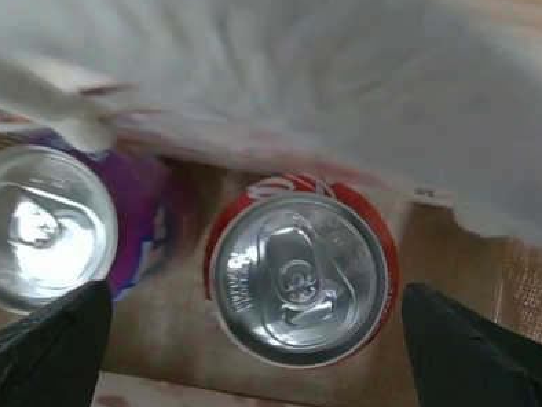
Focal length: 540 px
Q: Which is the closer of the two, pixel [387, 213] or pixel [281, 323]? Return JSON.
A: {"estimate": "pixel [281, 323]"}
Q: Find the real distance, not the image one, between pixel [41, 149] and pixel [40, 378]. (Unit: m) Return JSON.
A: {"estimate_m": 0.086}
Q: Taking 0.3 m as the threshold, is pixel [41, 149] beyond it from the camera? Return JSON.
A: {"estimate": false}
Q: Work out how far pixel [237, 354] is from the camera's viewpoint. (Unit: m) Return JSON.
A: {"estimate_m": 0.278}
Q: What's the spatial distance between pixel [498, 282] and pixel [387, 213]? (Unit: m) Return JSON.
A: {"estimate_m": 0.065}
